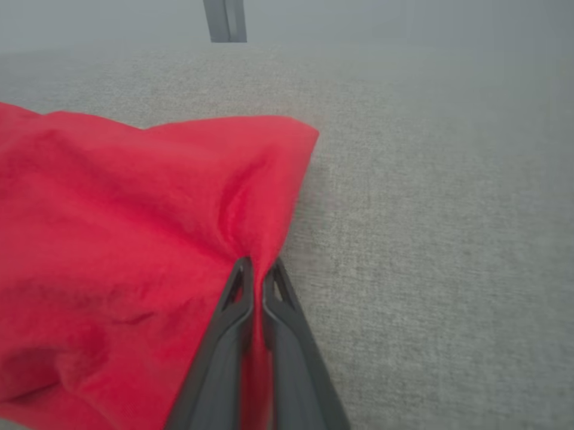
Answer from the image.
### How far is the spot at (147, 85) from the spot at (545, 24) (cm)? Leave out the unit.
58.2

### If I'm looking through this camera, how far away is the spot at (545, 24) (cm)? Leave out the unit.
48.1

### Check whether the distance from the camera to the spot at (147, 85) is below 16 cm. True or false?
False.

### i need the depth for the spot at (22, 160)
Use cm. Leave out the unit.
12.1

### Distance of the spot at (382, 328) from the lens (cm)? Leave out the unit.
11.7

